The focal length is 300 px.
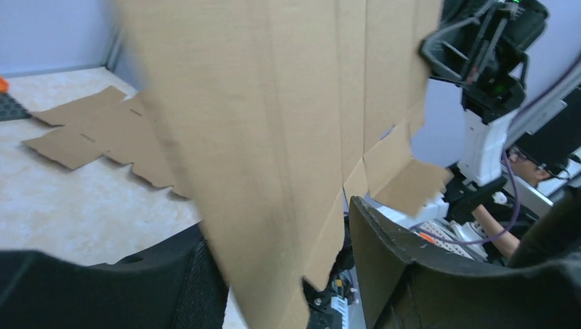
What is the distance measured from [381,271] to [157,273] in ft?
0.217

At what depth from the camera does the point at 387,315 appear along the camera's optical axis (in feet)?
0.284

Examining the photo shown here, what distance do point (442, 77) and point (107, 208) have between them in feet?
1.755

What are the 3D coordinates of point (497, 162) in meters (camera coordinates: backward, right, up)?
(-0.555, 0.383, 0.005)

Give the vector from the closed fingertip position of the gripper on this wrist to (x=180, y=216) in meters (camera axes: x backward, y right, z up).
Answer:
(-0.418, -0.221, -0.080)

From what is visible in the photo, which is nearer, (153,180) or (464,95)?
(464,95)

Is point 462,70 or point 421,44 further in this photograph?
point 462,70

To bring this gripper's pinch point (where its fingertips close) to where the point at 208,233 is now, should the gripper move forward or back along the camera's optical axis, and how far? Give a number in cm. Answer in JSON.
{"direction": "back", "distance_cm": 5.4}

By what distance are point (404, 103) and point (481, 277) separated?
288mm

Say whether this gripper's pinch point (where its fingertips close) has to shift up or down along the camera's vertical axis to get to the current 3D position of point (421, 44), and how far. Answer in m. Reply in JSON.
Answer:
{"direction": "up", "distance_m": 0.139}

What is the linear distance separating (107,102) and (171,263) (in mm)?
772

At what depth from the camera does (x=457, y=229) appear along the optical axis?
131.6 cm

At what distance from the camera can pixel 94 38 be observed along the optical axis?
29.59 inches

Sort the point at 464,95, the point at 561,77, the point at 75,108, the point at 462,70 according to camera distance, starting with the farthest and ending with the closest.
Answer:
the point at 561,77, the point at 75,108, the point at 464,95, the point at 462,70

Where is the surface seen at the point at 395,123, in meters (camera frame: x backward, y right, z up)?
(-0.305, 0.104, 0.043)

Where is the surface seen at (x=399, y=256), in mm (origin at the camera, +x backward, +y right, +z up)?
(-81, 29, -25)

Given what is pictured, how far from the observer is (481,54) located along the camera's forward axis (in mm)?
331

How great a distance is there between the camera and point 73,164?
1.668 ft

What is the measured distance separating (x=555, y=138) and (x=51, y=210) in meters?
1.231

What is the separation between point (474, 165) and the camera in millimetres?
564

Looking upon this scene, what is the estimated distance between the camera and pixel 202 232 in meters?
0.094

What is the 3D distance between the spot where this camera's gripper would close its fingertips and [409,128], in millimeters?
238

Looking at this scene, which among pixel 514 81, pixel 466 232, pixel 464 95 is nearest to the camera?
pixel 514 81

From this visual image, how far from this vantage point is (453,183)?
61.4 cm

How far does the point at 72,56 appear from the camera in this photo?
72.7 centimetres

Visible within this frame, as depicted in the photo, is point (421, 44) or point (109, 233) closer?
point (421, 44)

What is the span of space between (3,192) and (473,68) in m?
0.636
